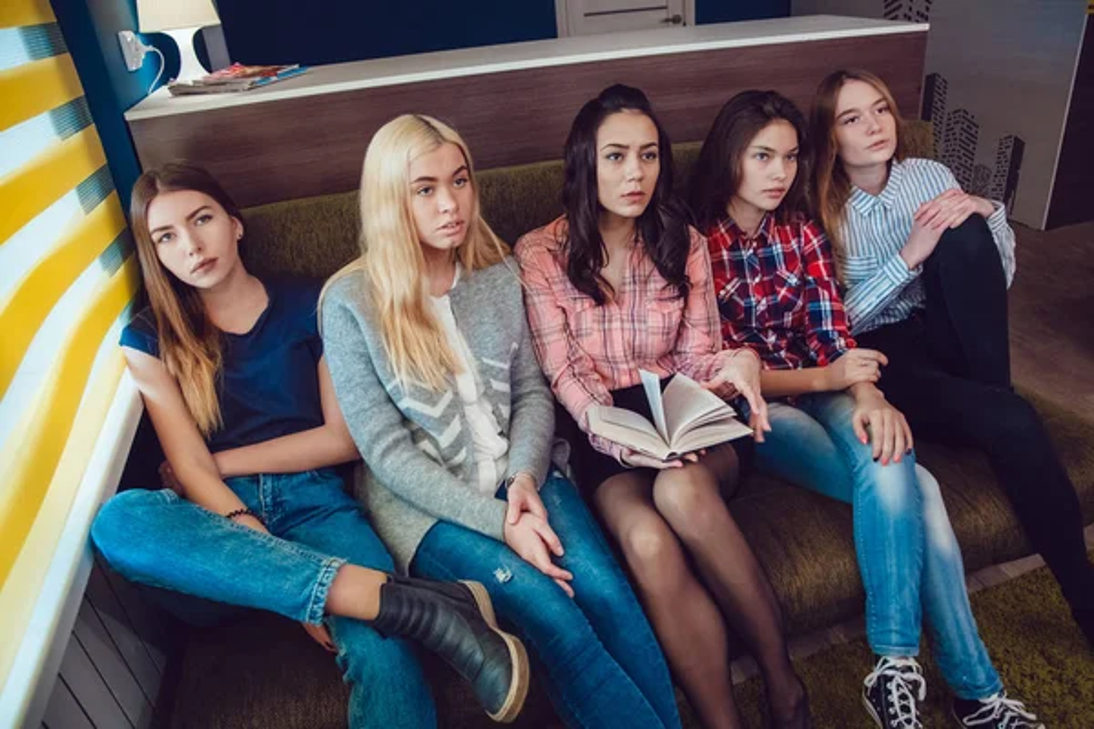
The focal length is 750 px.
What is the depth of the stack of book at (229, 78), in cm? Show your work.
Edge pixels: (170, 83), (306, 71)
True span ≈ 34.0 cm
Span in pixels = √((306 − 170)² + (83 − 71)²) = 137 px
Depth = focal length × true span ÷ span in pixels = 750 × 34.0 ÷ 137 = 186.1 cm
